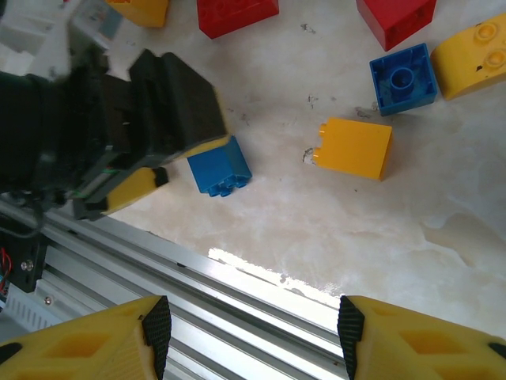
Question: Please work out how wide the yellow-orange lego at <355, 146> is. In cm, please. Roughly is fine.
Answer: 4

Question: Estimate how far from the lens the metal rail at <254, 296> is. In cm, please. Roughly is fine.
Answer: 25

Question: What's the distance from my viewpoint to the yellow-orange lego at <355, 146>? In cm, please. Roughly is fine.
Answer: 19

